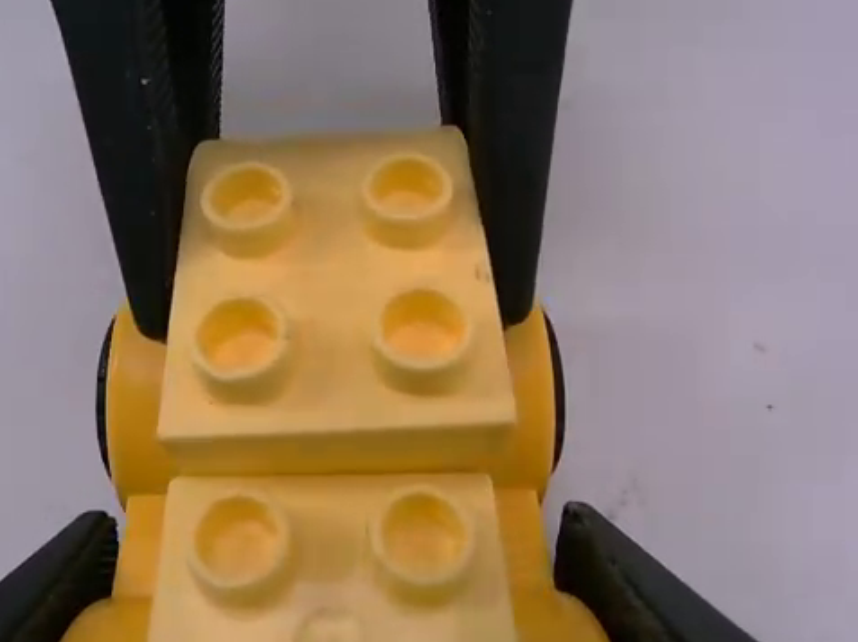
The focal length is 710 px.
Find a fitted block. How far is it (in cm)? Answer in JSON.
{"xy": [324, 596], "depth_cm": 5.8}
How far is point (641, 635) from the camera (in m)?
0.066
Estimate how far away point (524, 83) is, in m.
0.070
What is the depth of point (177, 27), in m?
0.097
